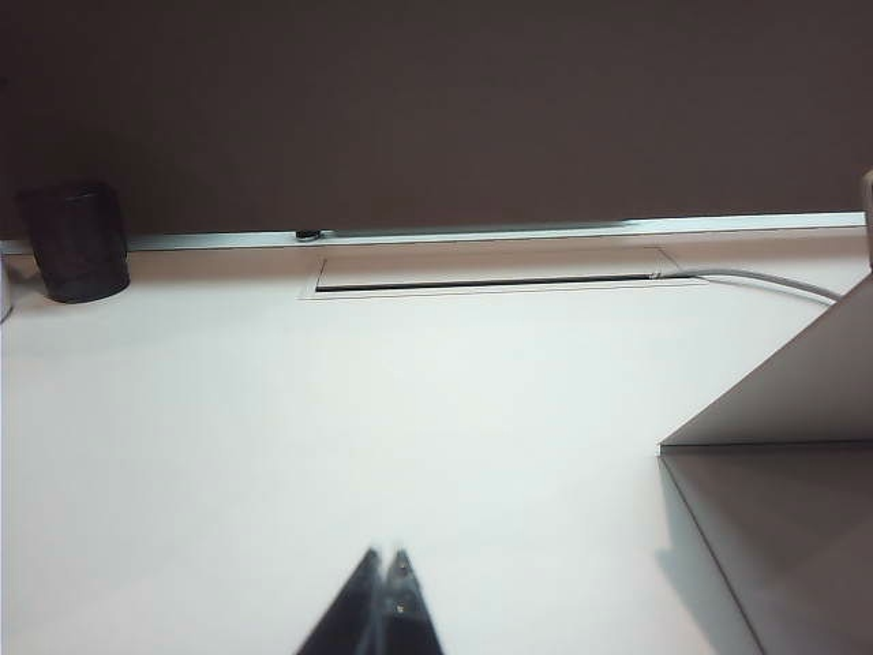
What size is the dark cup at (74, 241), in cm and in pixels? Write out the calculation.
Real size ~ 10.4 cm
Edges: (64, 185), (86, 300)
Apparent size = sqrt((86 - 64)**2 + (300 - 185)**2) = 117 px
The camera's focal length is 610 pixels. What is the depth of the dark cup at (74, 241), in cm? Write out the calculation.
Distance from the camera = focal length * real size / apparent size = 610 * 10.4 / 117 = 54.2 cm
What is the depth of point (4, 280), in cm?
54.1
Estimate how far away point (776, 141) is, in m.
0.67
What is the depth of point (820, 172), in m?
0.70
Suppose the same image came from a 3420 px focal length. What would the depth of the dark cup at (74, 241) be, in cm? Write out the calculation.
Distance from the camera = focal length * real size / apparent size = 3420 * 10.4 / 117 = 304.0 cm
